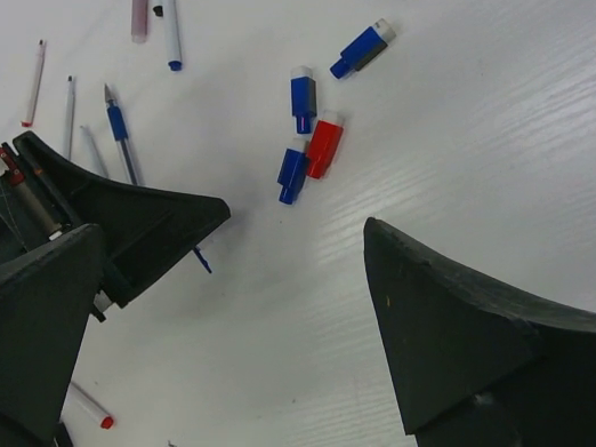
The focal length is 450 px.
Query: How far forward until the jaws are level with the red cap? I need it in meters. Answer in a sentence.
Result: Projected onto the approach axis, the distance from the fingertips to the red cap comes to 0.101 m.
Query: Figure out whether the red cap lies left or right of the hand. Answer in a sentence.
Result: From the hand's current position, the red cap is to the right.
